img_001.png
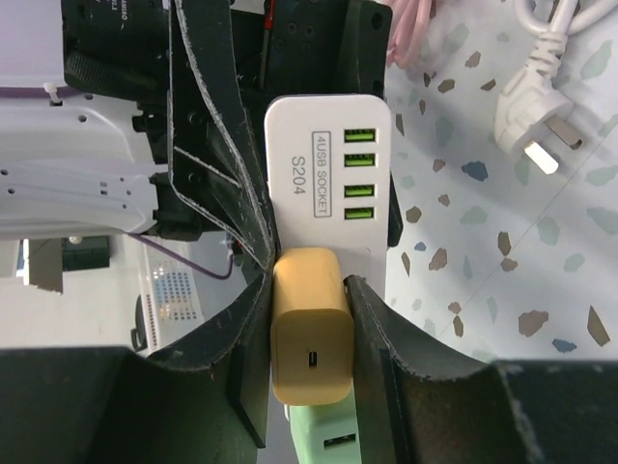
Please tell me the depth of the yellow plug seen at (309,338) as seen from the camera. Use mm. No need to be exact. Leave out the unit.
118
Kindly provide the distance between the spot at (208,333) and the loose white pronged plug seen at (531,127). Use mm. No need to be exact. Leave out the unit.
166
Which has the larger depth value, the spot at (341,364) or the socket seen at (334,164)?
socket seen at (334,164)
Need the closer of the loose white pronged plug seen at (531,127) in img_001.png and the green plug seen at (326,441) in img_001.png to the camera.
green plug
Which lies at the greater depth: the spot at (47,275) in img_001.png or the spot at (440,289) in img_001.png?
spot at (47,275) in img_001.png
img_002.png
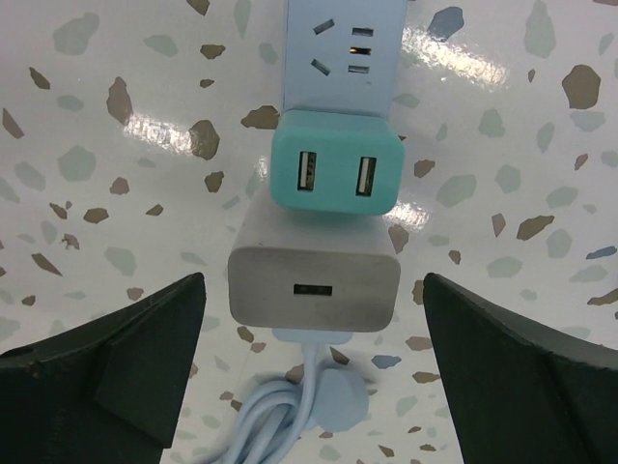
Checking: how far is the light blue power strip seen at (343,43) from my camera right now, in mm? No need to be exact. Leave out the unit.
142
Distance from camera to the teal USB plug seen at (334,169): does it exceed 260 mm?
No
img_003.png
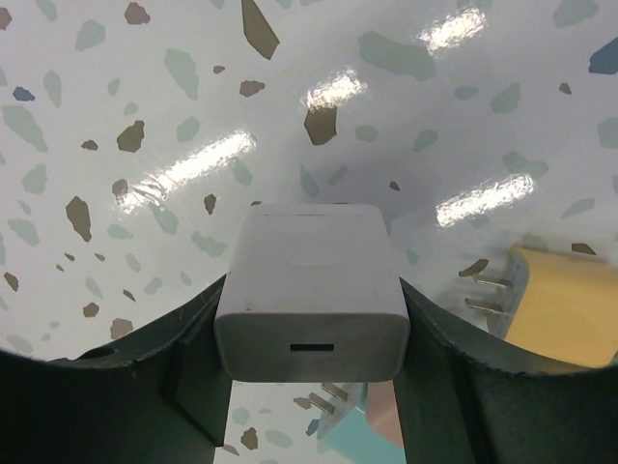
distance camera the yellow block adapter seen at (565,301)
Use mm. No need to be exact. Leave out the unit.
145
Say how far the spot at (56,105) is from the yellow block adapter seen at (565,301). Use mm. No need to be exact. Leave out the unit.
239
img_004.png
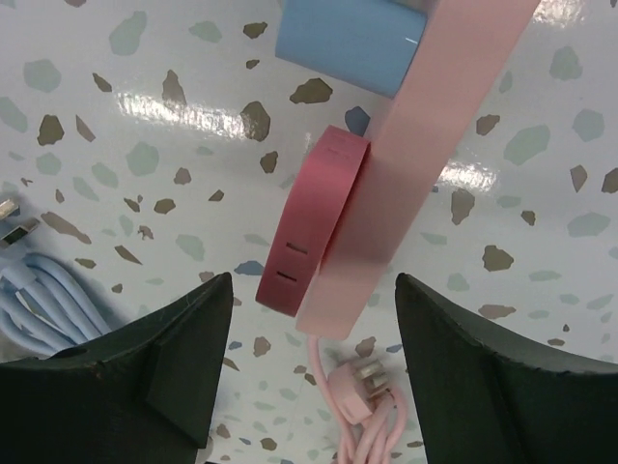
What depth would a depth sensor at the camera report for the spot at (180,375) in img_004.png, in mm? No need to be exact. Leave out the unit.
92
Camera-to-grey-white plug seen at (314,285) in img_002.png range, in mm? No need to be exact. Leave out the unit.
120
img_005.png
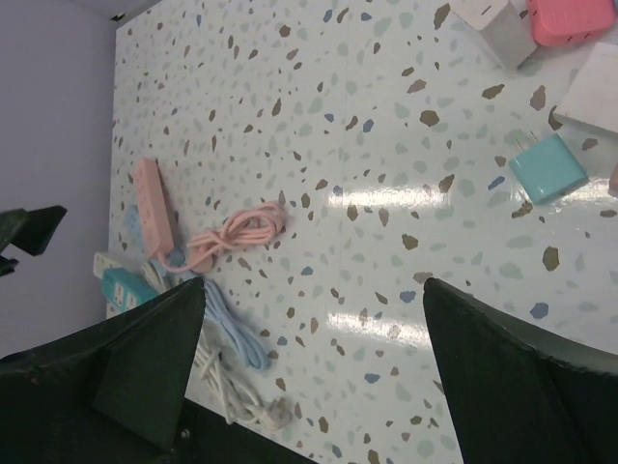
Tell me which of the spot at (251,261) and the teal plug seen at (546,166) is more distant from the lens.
spot at (251,261)
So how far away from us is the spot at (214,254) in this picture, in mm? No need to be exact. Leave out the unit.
583
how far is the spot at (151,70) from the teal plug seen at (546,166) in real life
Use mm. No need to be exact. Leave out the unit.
696
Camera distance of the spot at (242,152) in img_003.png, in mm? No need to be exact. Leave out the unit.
172
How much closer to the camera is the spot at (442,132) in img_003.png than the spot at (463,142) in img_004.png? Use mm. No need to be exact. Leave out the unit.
24
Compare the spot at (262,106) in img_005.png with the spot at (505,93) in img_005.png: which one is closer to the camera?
spot at (505,93) in img_005.png
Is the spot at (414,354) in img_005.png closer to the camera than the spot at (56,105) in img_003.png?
No
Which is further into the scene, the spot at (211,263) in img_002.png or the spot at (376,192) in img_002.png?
spot at (211,263) in img_002.png
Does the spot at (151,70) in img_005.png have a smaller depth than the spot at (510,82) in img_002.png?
No
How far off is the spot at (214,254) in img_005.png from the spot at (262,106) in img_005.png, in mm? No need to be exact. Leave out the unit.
230
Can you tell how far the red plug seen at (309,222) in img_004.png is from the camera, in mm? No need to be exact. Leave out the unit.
123
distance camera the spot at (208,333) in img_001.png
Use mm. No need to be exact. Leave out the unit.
88
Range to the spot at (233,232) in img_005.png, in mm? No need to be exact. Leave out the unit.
523
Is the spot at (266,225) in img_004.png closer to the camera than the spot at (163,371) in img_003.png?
No
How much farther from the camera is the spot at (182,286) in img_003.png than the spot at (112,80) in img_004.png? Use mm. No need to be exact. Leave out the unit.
27
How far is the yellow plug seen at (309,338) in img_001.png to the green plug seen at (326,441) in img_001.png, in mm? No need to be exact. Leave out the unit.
51
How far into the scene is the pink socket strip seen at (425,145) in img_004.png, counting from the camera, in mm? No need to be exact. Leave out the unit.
134
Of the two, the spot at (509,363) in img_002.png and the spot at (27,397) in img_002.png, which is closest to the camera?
spot at (27,397) in img_002.png
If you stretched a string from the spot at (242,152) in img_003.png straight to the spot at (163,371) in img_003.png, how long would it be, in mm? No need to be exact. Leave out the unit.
119
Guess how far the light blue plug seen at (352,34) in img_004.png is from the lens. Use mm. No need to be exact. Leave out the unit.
117
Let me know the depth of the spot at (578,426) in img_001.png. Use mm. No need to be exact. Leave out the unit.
30
